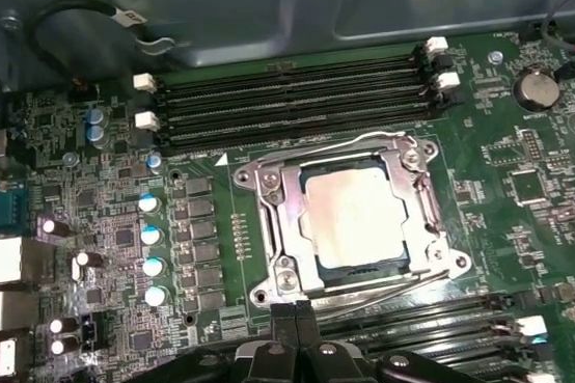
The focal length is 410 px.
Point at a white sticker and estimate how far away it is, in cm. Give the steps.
Pixel: (128, 19)
Endpoints: (116, 11), (138, 24)
Size in pixels = √((138 - 116)² + (24 - 11)²) = 26 px
Physical size ≈ 1.0 cm
Distance from the camera = focal length · physical size / size in pixels = 410 · 1.0 / 26 = 15.8 cm
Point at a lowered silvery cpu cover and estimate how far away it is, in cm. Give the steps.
Pixel: (349, 214)
Endpoints: (332, 143), (364, 298)
Size in pixels = √((364 - 332)² + (298 - 143)²) = 158 px
Physical size ≈ 7.4 cm
Distance from the camera = focal length · physical size / size in pixels = 410 · 7.4 / 158 = 19.2 cm
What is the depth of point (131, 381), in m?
0.09
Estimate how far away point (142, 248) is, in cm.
18.8
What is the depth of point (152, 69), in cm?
21.3
